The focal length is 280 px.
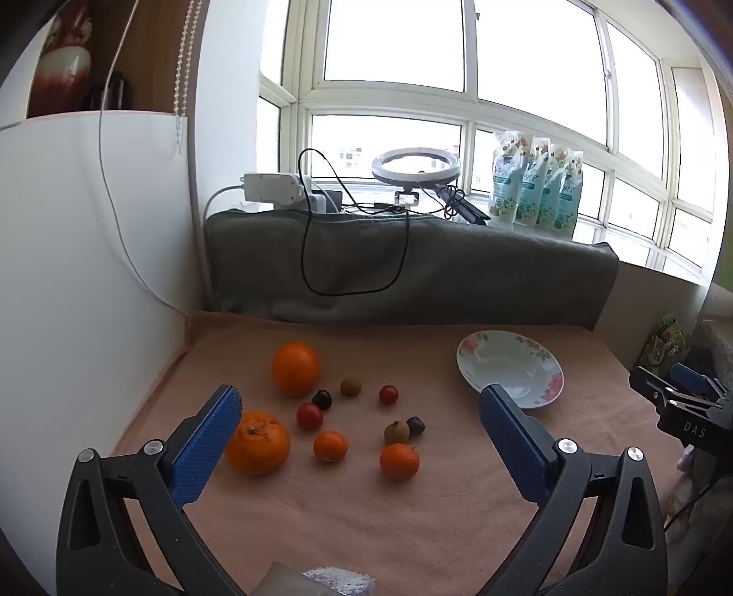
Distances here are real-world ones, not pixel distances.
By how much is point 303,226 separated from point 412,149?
571 mm

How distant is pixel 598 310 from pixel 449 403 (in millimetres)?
460

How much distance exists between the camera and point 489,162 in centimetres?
105.5

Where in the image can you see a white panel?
[68, 274]

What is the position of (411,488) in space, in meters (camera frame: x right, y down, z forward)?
(0.052, 0.189, 0.243)

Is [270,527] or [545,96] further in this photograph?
[545,96]

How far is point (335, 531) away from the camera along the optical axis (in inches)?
7.81

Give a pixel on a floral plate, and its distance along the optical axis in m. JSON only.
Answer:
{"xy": [467, 361], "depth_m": 0.398}

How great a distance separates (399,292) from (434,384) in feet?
0.504

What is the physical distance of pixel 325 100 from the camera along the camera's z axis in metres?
0.912

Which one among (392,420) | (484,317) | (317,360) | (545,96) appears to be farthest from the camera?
(545,96)

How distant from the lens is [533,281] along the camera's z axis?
1.474ft

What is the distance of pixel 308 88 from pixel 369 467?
49.05 inches

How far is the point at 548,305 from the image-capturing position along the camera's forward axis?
47.7 cm

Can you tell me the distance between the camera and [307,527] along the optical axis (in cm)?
20.0

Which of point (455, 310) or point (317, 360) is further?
point (455, 310)

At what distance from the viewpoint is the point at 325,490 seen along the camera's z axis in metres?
0.240

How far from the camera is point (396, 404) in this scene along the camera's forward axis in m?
0.353

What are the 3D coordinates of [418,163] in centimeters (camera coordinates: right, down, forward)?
(17.8, -43.3, 77.4)
